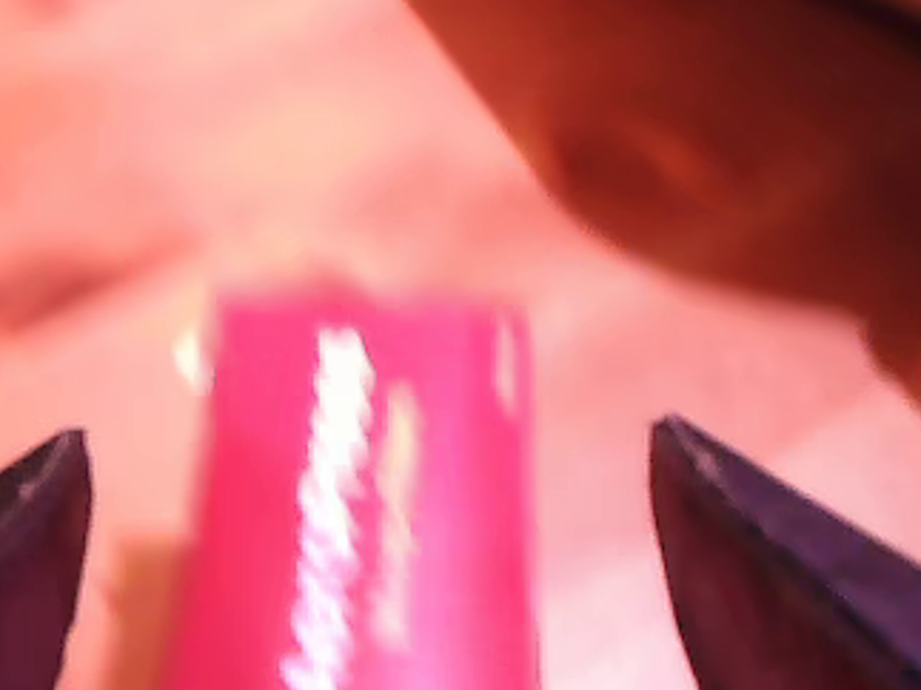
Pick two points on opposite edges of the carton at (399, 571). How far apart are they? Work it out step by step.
Real size ~ 3.7 cm
Edge pixels: (183, 571), (526, 571)
Size in pixels = 526 - 183 = 343 px
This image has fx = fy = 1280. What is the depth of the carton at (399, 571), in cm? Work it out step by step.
Distance from the camera = focal length * real size / size in pixels = 1280 * 3.7 / 343 = 13.8 cm
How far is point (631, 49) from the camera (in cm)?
28.3
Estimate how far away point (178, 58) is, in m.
0.28
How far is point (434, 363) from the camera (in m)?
0.15
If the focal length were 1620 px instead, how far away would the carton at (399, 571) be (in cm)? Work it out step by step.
Distance from the camera = focal length * real size / size in pixels = 1620 * 3.7 / 343 = 17.5 cm
